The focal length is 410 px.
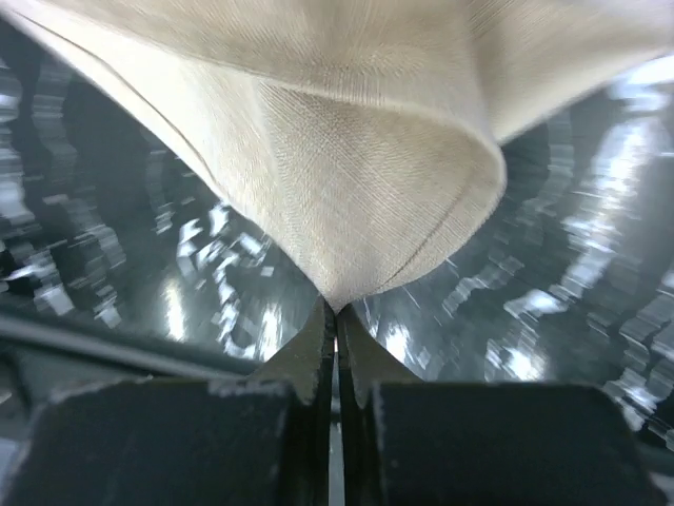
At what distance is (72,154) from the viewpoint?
20.7 centimetres

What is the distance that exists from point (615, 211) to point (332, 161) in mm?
122

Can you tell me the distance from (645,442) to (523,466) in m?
0.27

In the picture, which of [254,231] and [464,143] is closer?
[464,143]

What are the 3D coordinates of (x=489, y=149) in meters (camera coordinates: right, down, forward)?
(0.050, -0.036, 0.138)

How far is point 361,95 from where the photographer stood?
13.3 centimetres

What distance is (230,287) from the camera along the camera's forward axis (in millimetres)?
229

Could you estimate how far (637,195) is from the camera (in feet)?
0.54

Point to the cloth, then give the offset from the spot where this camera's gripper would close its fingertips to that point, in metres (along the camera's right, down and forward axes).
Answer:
(358, 158), offset (0.008, -0.052, -0.011)

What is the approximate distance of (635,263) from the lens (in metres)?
0.18

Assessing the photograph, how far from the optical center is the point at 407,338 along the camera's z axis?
223 millimetres

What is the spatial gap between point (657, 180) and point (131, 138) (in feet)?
0.76

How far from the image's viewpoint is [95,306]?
0.845 ft

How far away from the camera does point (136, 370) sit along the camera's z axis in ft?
0.92

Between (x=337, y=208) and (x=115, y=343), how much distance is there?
0.21 metres

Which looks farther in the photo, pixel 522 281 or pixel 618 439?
pixel 522 281

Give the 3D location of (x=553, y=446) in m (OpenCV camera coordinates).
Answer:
(0.016, 0.014, 0.030)

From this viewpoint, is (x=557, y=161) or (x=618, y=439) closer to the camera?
(x=618, y=439)
